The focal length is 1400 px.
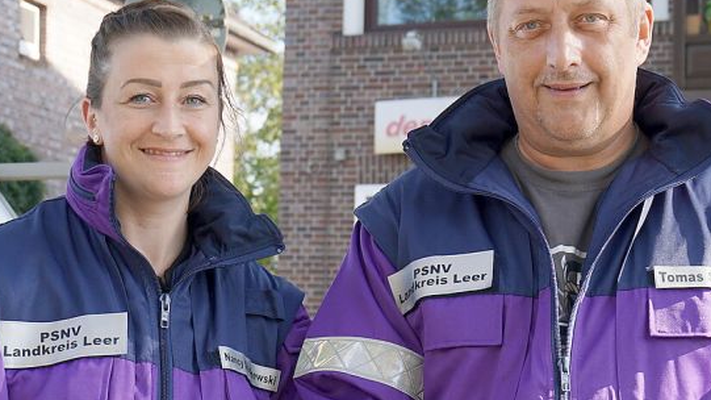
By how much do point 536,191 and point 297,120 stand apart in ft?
42.5

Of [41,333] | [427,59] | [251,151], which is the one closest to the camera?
[41,333]

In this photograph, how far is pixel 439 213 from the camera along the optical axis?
9.88ft

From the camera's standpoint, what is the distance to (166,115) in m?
3.02

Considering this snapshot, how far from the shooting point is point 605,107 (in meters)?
2.93

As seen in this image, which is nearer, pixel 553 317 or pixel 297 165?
pixel 553 317

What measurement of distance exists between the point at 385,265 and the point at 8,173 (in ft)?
9.35

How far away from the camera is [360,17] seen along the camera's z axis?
15.8m

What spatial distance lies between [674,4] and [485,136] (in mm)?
11607

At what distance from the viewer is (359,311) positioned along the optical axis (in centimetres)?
295

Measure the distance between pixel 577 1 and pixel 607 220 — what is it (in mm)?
456

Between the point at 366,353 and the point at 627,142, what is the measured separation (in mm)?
758

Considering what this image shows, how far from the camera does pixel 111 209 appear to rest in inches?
114

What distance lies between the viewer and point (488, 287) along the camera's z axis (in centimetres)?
286

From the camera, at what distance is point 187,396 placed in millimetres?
2847

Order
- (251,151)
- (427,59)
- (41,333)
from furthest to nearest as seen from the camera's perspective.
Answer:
(251,151), (427,59), (41,333)

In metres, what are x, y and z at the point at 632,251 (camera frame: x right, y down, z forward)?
(0.57, 0.11, 2.87)

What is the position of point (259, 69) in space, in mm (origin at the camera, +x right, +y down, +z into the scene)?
(-2469, -3370, 36424)

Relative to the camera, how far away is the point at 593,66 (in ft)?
9.55

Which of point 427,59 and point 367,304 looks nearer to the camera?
point 367,304

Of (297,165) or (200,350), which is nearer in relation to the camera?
(200,350)

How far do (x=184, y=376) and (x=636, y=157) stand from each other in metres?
1.07

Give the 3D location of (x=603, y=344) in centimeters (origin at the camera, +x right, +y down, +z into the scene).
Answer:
(50, 29, 277)
